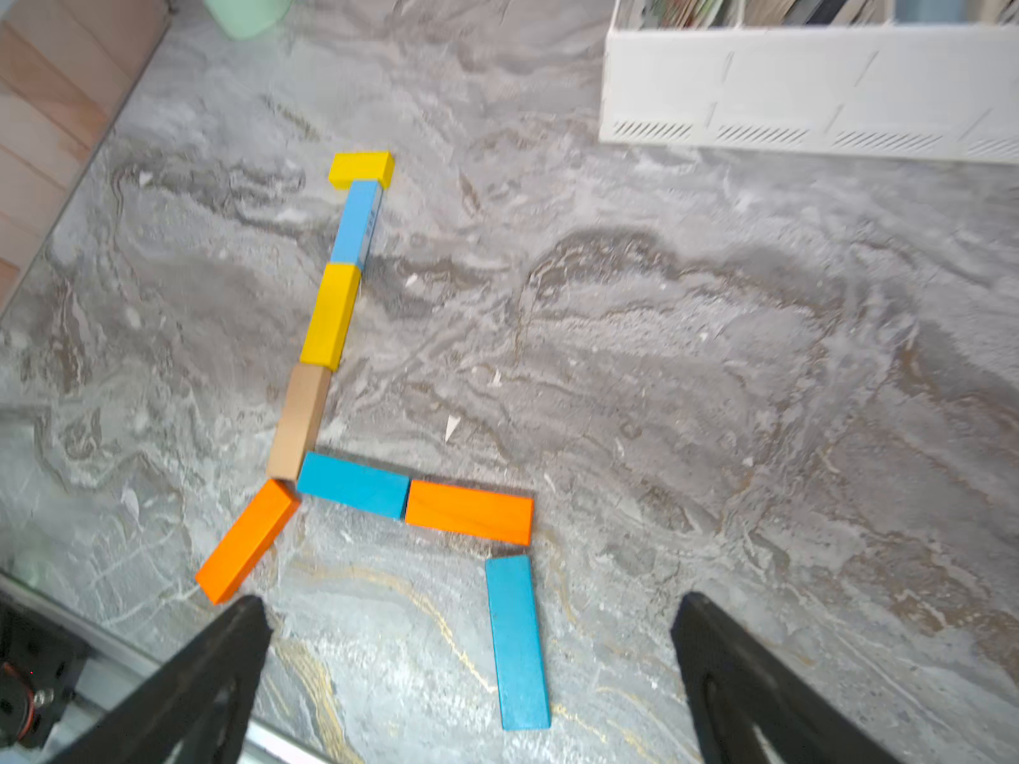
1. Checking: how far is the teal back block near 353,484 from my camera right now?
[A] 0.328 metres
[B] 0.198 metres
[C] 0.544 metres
A
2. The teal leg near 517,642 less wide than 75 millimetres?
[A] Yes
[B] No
A
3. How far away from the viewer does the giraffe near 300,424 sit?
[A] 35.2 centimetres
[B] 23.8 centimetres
A
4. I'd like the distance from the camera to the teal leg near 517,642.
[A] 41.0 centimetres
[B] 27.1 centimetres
B
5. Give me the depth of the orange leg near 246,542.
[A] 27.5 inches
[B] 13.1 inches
B
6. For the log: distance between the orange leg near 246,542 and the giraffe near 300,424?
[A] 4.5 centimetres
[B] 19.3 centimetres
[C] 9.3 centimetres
C
